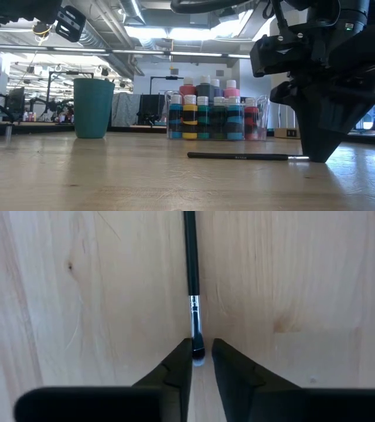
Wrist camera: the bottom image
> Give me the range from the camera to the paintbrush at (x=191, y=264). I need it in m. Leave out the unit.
0.085
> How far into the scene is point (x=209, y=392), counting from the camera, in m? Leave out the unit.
0.097
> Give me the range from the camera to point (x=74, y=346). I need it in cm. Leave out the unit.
9.6
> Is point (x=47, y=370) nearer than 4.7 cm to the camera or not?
No.
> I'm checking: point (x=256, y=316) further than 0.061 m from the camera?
Yes.
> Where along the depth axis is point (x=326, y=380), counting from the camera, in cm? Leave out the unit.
9.4
